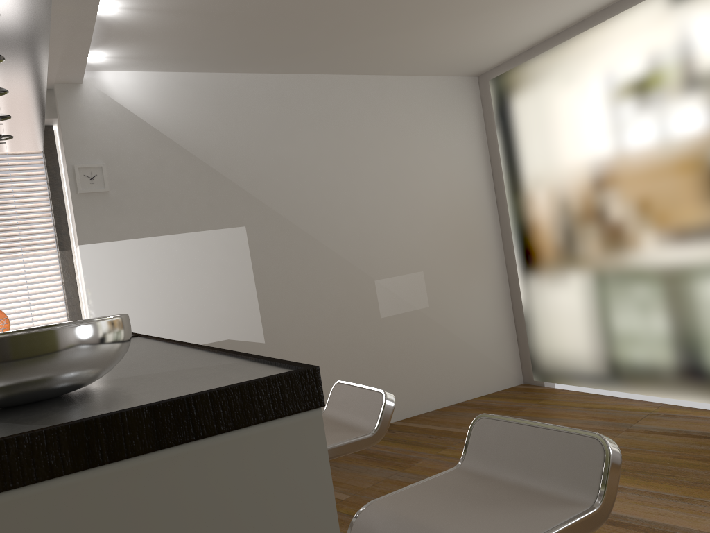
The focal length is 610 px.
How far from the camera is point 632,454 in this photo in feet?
11.1

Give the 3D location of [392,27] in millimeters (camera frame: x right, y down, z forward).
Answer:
(246, -1553, 3999)

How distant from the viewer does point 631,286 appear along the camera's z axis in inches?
170

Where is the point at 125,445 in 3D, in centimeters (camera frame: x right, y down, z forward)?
(-26, 20, 69)

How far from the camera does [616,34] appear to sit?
417cm

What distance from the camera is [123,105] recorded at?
4.04 metres

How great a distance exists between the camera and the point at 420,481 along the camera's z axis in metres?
1.42

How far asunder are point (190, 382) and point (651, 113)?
3997mm

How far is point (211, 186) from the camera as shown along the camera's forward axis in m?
4.28

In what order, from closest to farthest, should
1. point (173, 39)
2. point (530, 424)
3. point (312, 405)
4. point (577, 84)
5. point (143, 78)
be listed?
point (312, 405) → point (530, 424) → point (173, 39) → point (143, 78) → point (577, 84)

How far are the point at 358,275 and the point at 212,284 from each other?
3.75 ft

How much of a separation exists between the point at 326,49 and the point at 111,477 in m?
3.93

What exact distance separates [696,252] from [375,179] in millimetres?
2315

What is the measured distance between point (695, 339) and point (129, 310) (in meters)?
3.65

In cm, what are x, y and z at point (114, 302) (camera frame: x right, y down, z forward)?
(-154, 23, 393)

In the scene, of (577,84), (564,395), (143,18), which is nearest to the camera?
(143,18)

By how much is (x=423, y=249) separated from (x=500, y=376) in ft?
4.36

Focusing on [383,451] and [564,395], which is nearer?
[383,451]

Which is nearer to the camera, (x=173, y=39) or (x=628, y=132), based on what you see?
(x=173, y=39)

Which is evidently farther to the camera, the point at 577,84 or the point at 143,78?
the point at 577,84

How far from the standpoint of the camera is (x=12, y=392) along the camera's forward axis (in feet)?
2.69

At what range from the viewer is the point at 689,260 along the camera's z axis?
154 inches

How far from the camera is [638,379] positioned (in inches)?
172
